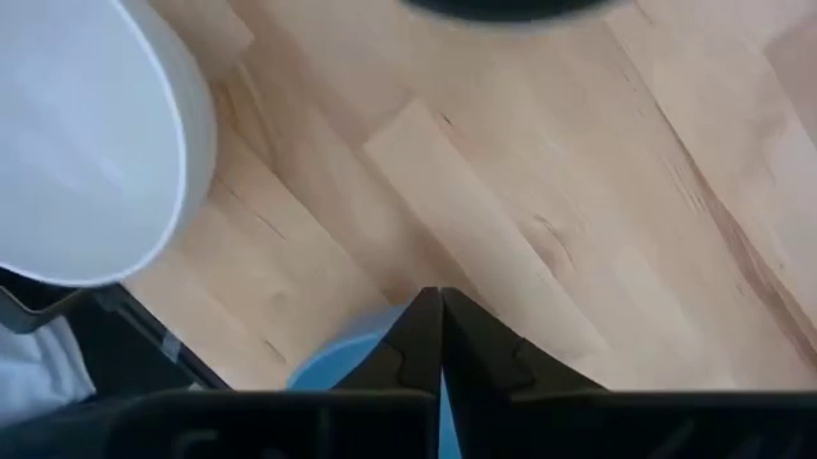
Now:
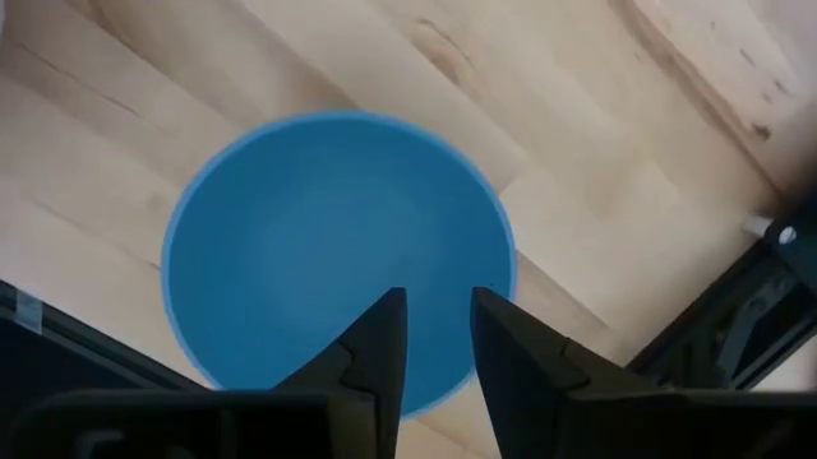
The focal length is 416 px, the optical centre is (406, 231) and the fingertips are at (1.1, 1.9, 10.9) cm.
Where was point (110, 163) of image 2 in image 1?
[253, 265]
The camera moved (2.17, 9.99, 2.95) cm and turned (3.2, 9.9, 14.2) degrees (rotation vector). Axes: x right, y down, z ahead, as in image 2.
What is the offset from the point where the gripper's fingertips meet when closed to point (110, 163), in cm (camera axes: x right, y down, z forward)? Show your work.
Same point in image 1: (253, 265)
Lens distortion: small
Without the rotation = (253, 265) rotated by (-3.2, -9.9, -14.2) degrees = (182, 342)
Shift in y = 342 − 163 = 179 px
Pixels from centre = 342 − 231 = 111 px
Depth = (focal length × move down − pixels from centre × move ahead) / shift = (416 × 9.99 − 111 × 2.95) / 179 = (4155.84 − 327.45) / 179 = 3828.39 / 179 = 21.4 cm
Right of the camera ≈ -15.4 cm
Down from the camera ≈ -3.5 cm
From the fingertips = (right, down, depth) − fingertips = (-15.4, -3.5, 21.4) − (1.1, 1.9, 10.9) = (-16.5, -5.4, 10.5) cm
If I closed now, would that point be between the fingertips? no
